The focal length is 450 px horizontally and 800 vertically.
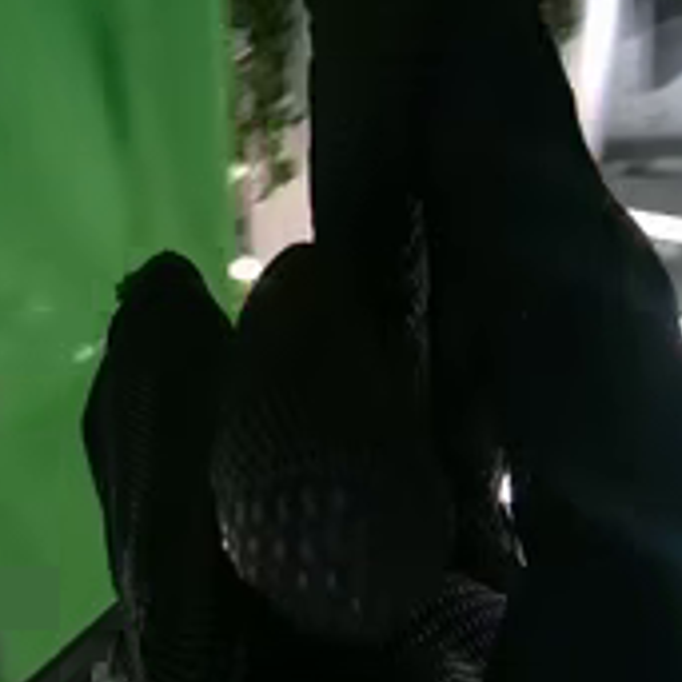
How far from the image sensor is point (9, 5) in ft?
3.11

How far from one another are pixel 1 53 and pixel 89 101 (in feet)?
0.66

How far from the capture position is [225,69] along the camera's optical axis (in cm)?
129.9

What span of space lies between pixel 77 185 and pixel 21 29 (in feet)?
0.76

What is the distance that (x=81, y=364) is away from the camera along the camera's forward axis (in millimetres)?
1153

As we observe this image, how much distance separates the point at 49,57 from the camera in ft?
3.37

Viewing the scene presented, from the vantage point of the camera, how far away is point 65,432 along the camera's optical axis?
1.12 m

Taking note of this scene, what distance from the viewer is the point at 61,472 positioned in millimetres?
1115

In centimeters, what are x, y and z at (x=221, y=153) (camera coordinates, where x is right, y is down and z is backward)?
(-36.6, -32.2, -134.5)

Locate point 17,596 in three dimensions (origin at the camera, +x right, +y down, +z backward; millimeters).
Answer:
(-773, 344, -1047)

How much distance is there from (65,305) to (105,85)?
0.34m

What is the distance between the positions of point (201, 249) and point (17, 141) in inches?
19.83

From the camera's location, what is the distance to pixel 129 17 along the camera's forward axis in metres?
1.16

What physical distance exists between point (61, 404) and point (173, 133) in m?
0.51

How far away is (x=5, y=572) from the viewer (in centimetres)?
102.3

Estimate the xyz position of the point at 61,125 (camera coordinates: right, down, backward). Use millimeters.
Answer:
(-692, -300, -1065)

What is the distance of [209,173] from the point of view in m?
1.34

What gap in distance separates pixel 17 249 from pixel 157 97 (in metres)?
0.42
